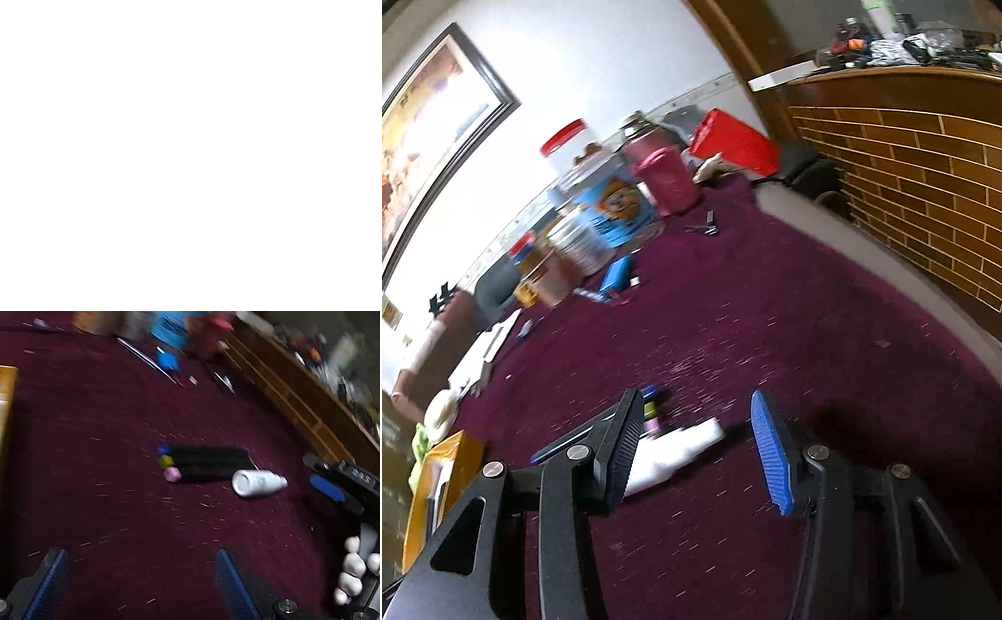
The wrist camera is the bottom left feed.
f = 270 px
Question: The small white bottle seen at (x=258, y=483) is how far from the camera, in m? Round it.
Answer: 0.32

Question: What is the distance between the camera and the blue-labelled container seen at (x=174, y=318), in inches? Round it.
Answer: 19

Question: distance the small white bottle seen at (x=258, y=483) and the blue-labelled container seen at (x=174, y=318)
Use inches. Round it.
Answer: 14

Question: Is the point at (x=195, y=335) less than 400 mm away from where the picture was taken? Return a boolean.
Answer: False

